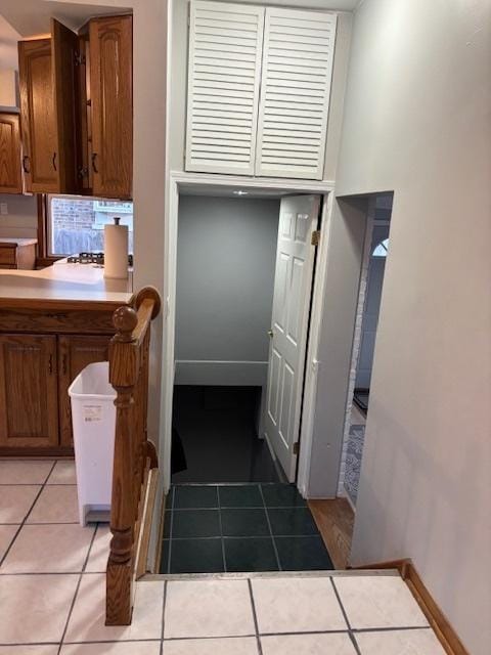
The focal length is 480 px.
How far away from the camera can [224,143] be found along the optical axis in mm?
2998

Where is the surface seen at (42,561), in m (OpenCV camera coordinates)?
(-0.75, 0.86, 1.75)

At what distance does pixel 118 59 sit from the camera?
2.36 meters

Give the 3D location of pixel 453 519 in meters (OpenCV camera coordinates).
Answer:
(0.70, 0.64, 1.61)

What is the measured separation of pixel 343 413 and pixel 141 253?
1.97m

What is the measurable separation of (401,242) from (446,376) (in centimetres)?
71

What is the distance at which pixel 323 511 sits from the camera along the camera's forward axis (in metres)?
3.48

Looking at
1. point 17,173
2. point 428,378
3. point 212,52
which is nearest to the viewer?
point 428,378

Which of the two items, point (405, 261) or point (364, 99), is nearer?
point (405, 261)

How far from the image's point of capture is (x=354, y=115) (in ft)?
9.26

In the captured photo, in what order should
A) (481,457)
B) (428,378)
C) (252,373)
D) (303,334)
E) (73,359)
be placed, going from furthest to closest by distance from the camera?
(252,373) → (303,334) → (73,359) → (428,378) → (481,457)

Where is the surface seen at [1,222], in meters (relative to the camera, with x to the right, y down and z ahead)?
(-2.62, -1.13, 5.13)

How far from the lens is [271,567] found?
9.57 ft

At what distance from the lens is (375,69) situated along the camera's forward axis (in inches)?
98.7

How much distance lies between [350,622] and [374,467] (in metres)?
0.90

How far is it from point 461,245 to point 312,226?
5.91ft

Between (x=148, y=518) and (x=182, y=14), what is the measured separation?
273cm

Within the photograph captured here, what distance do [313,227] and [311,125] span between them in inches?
26.3

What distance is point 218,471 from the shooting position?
4637 mm

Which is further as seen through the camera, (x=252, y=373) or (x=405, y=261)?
(x=252, y=373)

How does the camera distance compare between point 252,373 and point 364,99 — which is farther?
point 252,373

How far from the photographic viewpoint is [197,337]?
5414 millimetres

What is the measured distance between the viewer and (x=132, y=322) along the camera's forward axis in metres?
1.37
